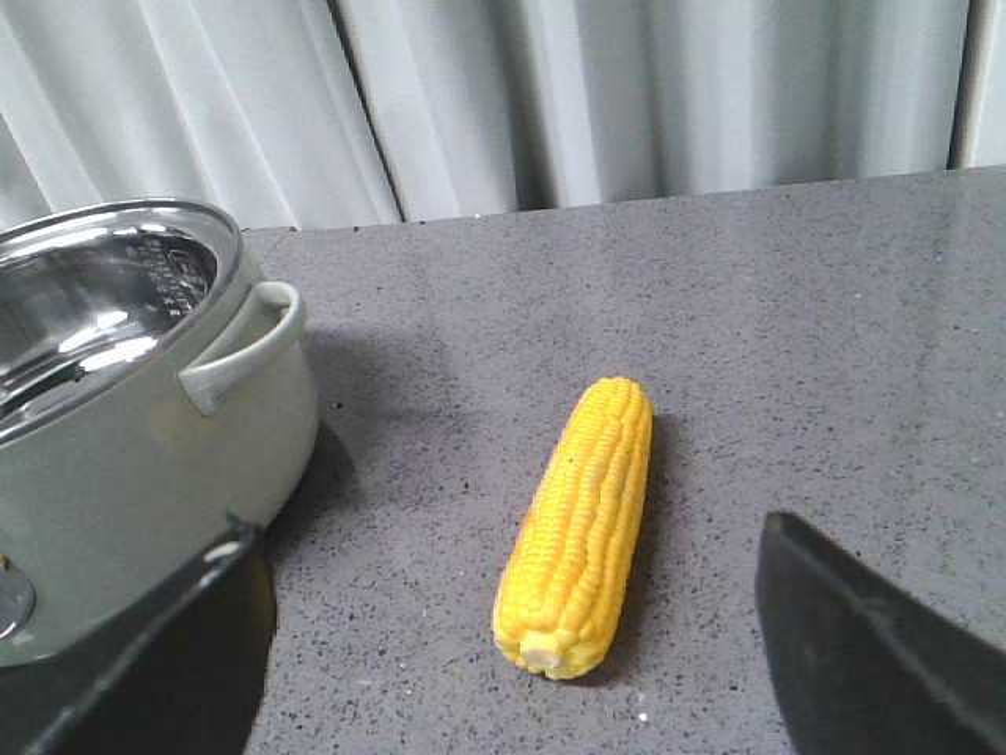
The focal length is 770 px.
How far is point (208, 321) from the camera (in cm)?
34.2
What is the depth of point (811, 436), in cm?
39.4
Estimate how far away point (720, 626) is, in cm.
32.0
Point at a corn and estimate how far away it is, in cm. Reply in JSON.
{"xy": [560, 596], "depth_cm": 29.2}
